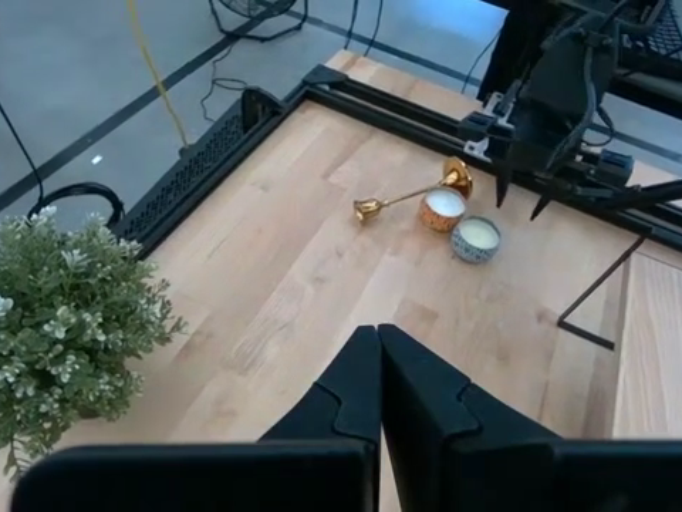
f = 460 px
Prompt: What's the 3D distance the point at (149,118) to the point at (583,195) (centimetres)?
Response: 183.1

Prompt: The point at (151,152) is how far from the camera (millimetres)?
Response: 1859

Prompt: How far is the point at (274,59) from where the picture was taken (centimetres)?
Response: 241.6

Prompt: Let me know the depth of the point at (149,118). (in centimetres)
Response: 198.4

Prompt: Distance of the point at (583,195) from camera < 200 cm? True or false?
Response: true

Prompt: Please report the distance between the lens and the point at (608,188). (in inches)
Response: 27.9

